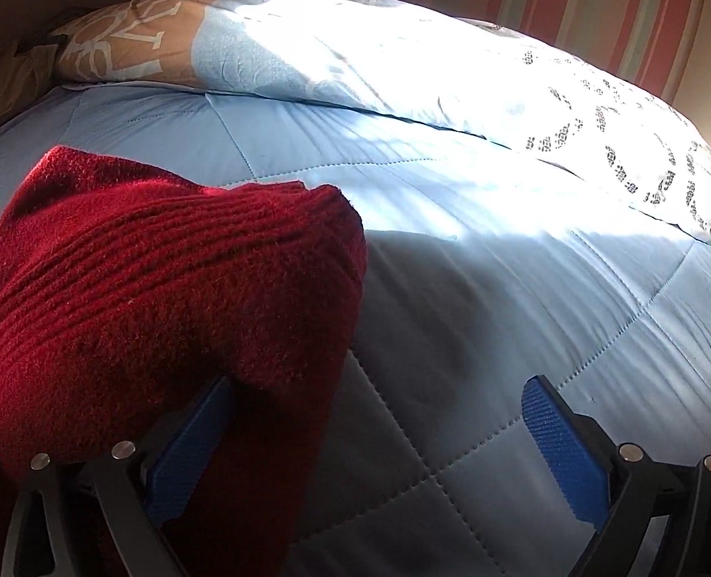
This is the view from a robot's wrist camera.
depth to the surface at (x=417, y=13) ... 400 mm
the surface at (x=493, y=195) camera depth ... 304 mm
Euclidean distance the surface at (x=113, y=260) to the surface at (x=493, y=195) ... 306 mm
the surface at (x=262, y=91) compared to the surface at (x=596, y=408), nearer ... the surface at (x=596, y=408)
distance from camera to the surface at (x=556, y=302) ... 216 mm
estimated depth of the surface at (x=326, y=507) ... 123 mm
